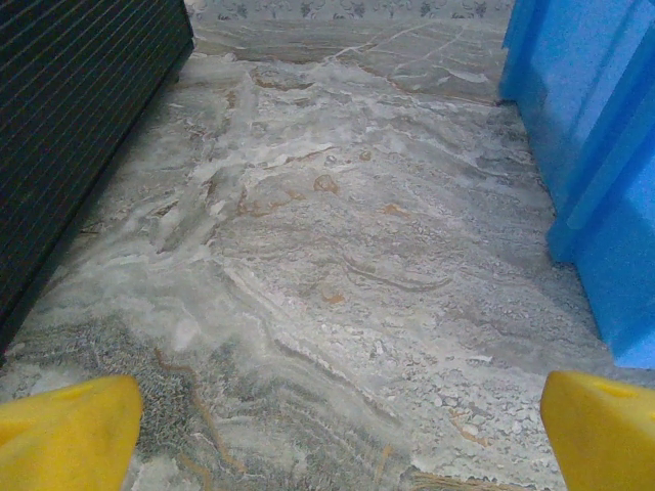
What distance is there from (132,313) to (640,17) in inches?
9.03

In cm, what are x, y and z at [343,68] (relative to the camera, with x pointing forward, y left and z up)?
(31.0, -0.8, 13.8)

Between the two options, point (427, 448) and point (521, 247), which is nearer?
point (427, 448)

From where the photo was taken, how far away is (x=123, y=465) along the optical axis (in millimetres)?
88

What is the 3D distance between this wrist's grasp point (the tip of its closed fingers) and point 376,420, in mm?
65

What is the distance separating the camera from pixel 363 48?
331 millimetres

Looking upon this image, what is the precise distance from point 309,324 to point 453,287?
0.223 feet

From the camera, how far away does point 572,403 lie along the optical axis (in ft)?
0.265

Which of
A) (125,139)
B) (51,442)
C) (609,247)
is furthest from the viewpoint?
(125,139)

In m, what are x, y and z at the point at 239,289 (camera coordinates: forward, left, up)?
(0.187, 0.043, -0.020)

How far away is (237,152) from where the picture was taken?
0.816 ft

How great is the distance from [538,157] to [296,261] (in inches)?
5.99

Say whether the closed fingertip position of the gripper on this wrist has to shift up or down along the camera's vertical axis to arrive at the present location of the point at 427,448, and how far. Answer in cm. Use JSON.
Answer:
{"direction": "down", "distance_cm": 3.7}

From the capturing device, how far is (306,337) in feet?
0.561

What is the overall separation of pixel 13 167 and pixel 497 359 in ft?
0.691

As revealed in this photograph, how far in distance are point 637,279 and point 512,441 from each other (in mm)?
72

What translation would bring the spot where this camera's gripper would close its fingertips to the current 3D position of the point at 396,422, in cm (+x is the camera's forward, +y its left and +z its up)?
(5.5, -2.2, -3.1)

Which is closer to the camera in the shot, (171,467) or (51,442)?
(51,442)

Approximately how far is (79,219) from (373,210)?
0.482 ft

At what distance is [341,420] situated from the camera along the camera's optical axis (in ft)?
0.490

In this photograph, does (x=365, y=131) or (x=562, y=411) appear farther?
(x=365, y=131)

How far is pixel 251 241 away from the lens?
20.4cm

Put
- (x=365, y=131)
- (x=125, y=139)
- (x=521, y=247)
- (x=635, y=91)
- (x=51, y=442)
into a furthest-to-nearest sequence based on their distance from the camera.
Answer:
(x=365, y=131) → (x=125, y=139) → (x=521, y=247) → (x=635, y=91) → (x=51, y=442)

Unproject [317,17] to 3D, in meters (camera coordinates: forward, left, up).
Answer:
(0.385, 0.014, 0.221)

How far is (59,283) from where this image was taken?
19.1cm

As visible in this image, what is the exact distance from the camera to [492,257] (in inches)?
7.64

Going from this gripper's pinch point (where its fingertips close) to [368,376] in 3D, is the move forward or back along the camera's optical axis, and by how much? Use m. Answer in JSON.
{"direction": "forward", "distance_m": 0.066}
